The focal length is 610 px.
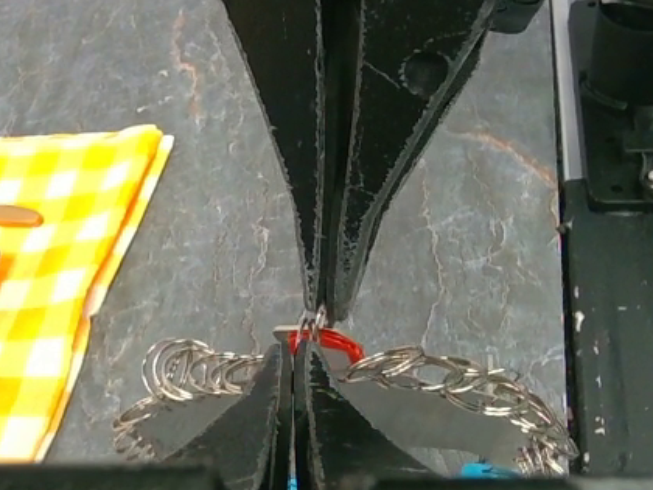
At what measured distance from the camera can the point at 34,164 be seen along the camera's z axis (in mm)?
485

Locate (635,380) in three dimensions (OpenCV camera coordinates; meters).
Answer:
(0.147, 0.065, 0.292)

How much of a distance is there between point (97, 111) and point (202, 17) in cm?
13.9

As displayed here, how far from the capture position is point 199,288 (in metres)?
0.380

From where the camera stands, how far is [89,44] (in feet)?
1.957

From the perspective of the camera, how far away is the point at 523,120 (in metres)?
0.414

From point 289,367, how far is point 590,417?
0.212 metres

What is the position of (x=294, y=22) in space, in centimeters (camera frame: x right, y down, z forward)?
(-0.5, -3.5, 9.9)

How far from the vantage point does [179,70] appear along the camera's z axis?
0.534 meters

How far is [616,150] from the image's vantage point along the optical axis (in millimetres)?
370

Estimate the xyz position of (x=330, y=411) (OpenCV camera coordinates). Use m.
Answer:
(0.001, 0.028, 0.101)

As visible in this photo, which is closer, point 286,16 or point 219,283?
point 286,16

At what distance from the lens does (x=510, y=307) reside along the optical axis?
33.0 centimetres

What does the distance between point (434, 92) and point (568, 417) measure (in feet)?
0.779

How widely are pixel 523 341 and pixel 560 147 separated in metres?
0.145

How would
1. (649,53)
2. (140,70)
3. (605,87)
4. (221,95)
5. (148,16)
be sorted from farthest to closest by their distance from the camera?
1. (148,16)
2. (140,70)
3. (221,95)
4. (605,87)
5. (649,53)

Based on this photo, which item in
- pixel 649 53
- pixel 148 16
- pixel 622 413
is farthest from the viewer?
pixel 148 16

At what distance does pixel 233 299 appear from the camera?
0.369 metres

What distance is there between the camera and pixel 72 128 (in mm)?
516

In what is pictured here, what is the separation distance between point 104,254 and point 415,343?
0.683ft

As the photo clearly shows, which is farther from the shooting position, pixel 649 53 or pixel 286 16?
pixel 649 53

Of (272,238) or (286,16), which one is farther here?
(272,238)
